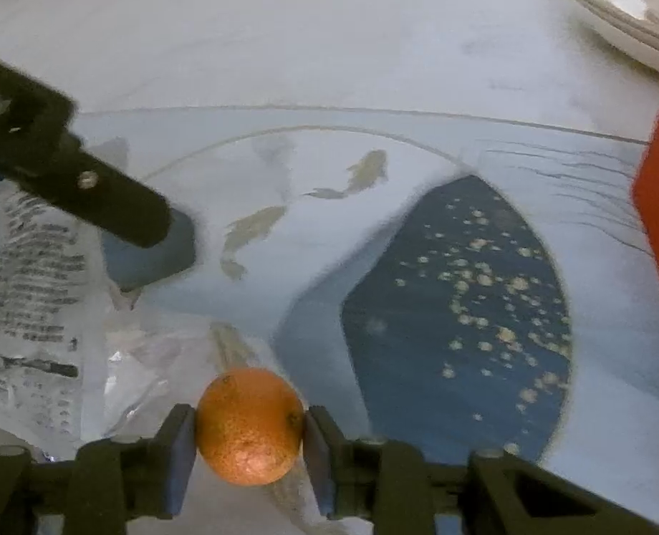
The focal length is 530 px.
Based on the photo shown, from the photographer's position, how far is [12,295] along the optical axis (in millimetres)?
166

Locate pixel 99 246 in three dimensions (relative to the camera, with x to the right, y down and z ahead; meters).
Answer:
(-0.076, -0.008, 0.167)

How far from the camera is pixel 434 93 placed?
0.331 meters

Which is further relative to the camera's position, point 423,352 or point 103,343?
point 423,352

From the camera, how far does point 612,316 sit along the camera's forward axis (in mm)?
220

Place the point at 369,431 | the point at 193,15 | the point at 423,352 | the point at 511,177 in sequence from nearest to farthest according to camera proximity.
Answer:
the point at 369,431 → the point at 423,352 → the point at 511,177 → the point at 193,15

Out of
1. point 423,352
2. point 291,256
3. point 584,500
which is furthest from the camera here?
point 291,256

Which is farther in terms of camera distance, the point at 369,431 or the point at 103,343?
the point at 369,431

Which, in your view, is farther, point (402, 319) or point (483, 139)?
point (483, 139)

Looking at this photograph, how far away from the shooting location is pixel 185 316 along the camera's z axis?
0.228m

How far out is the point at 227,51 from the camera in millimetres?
382

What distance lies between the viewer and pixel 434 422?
193 millimetres

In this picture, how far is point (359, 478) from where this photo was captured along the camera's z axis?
97mm

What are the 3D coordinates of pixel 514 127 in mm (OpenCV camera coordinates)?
(115, -85, 307)

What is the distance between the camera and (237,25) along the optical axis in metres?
0.413

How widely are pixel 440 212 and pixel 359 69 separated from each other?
5.74 inches

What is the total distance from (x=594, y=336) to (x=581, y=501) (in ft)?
0.538

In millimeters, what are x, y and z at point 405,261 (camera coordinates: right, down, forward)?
(35, -3, 243)

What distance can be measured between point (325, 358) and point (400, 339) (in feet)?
0.105

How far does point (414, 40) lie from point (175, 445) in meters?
0.362

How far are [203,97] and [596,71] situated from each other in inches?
11.58

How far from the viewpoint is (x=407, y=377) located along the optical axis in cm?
20.6

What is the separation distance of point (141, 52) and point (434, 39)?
235 millimetres
